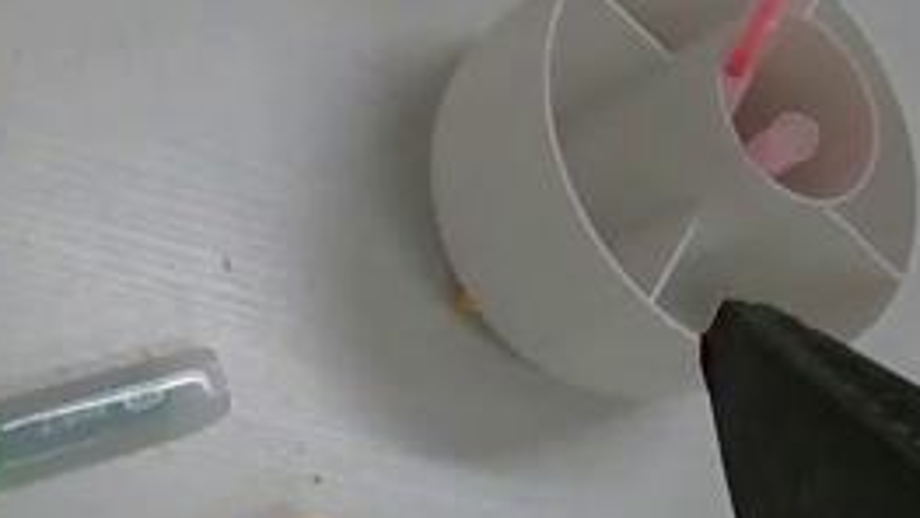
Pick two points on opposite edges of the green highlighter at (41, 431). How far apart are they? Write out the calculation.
True size ≈ 2.4 cm
Endpoints: (30, 392), (54, 472)
Size in the image = √((54 - 30)² + (472 - 392)²) = 84 px
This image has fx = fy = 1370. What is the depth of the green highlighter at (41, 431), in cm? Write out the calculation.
Depth = focal length · true size / size in the image = 1370 · 2.4 / 84 = 39.1 cm
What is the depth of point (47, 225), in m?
0.413
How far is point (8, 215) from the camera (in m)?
0.410
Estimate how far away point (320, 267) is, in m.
0.450
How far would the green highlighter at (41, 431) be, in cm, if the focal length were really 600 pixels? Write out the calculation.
Depth = focal length · true size / size in the image = 600 · 2.4 / 84 = 17.1 cm
